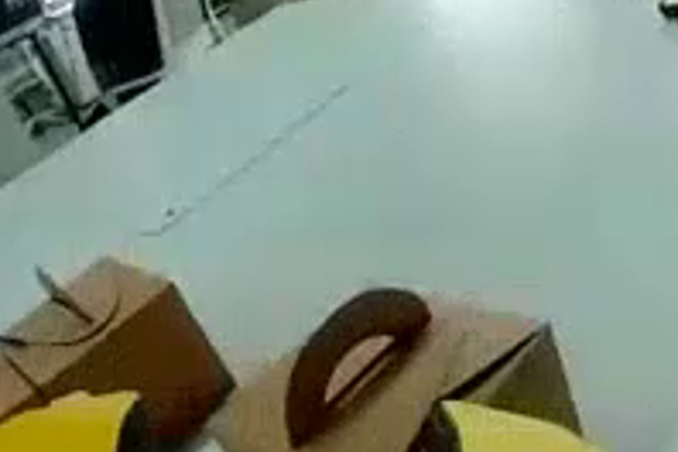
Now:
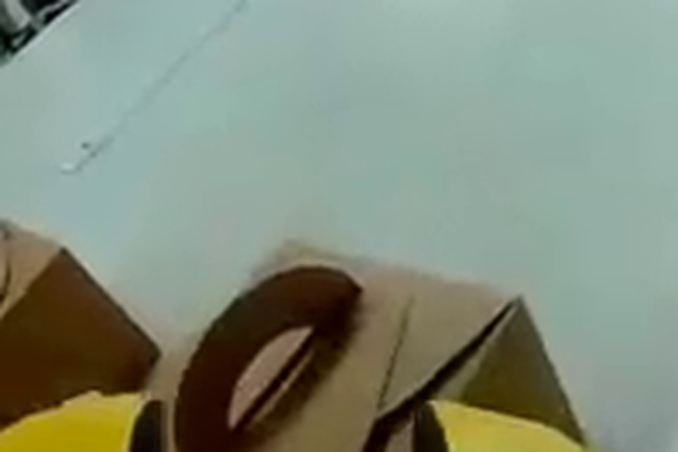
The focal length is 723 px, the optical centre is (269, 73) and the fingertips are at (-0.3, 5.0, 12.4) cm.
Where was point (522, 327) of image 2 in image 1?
[546, 348]
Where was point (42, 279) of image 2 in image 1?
[149, 306]
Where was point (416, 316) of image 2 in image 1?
[471, 339]
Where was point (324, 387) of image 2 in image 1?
[395, 382]
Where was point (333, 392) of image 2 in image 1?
[402, 386]
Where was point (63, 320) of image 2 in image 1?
[158, 344]
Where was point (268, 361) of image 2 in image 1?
[359, 355]
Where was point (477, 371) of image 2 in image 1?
[505, 379]
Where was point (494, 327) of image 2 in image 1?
[523, 346]
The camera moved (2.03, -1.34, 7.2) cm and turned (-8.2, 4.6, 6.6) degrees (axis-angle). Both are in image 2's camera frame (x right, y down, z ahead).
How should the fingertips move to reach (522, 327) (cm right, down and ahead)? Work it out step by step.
Match in image 1: (546, 348)
Lens distortion: too large to triangulate
Depth ≈ 16.7 cm
Right of the camera ≈ 6.4 cm
Down from the camera ≈ 6.4 cm
Offset = (right, down, depth) - fingertips = (6.4, 6.4, 16.7) - (-0.3, 5.0, 12.4) = (6.7, 1.4, 4.3) cm
Between the fingers? no
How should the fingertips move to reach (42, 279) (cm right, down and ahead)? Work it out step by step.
Match in image 1: (149, 306)
Lens distortion: too large to triangulate
Depth ≈ 31.3 cm
Right of the camera ≈ -10.5 cm
Down from the camera ≈ 9.5 cm
Offset = (right, down, depth) - fingertips = (-10.5, 9.5, 31.3) - (-0.3, 5.0, 12.4) = (-10.2, 4.5, 18.9) cm
Between the fingers? no
